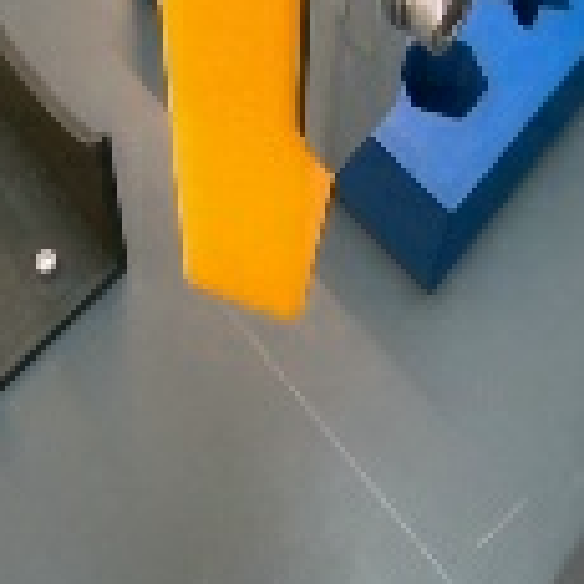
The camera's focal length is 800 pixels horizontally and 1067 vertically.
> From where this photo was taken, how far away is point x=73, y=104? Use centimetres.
42.4 centimetres.
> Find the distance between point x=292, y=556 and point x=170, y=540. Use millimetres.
51 millimetres.
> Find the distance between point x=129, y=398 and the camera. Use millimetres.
357 millimetres.
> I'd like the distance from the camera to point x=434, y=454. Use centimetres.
35.5 centimetres.
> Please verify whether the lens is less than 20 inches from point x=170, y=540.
Yep.
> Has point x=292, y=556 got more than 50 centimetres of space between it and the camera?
Nope.
